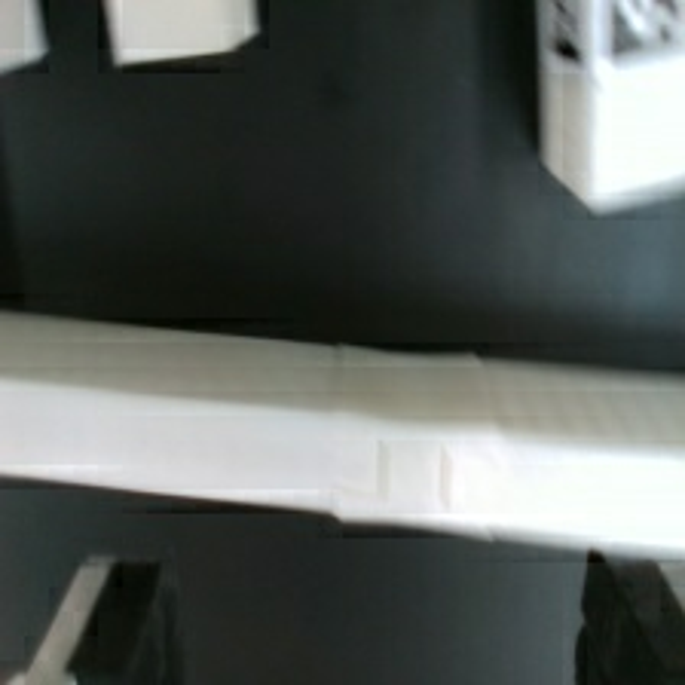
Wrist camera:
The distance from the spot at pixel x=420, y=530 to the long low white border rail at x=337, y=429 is 5.8 cm.
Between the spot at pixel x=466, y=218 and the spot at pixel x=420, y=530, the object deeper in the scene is the spot at pixel x=420, y=530.
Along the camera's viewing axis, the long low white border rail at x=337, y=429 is 15.4 cm out.
